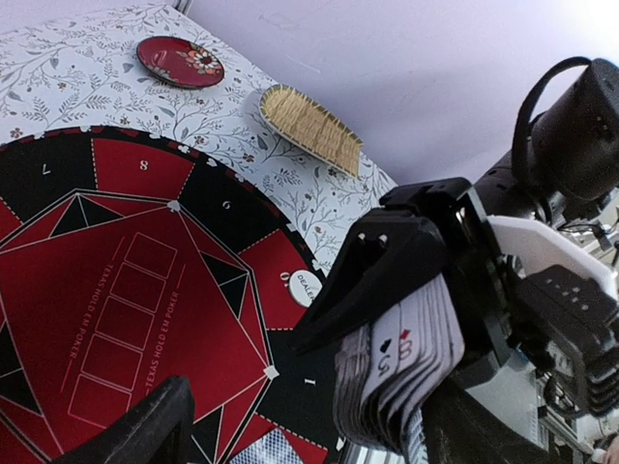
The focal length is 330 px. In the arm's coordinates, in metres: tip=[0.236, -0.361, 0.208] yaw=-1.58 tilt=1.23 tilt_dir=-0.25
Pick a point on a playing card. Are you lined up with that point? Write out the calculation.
Playing card: pixel (272, 449)
Where the gripper would land, going straight down: (173, 424)
Gap right in the picture ≈ 0.091 m
Gap up in the picture ≈ -0.010 m
Picture right, in the arm's axes = (cos(yaw), sin(yaw)) = (cos(-1.58), sin(-1.58)) = (-0.009, -1.000)
Picture up, in the arm's axes = (-sin(yaw), cos(yaw)) = (1.000, -0.009)
Move = gap right × picture right + gap up × picture up = 0.091 × (-0.009, -1.000) + (-0.010) × (1.000, -0.009) = (-0.011, -0.091) m
New position = tip + move = (0.236, -0.361) + (-0.011, -0.091) = (0.225, -0.452) m
Length of the move = √((-0.011)² + (-0.091)²) = 0.092 m
Lined up (within 0.02 m)? 0.092 ≥ 0.02, so no
